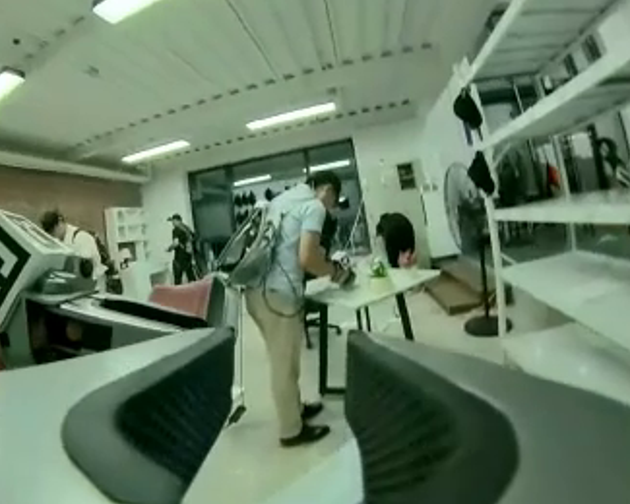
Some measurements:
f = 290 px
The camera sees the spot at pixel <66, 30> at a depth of 1.3m.
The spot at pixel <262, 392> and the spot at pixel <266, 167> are 3.6m apart.
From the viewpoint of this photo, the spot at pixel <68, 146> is 3.6m away.
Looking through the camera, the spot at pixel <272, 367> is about 1.5m away.
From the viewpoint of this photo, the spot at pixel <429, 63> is 2.8m away.
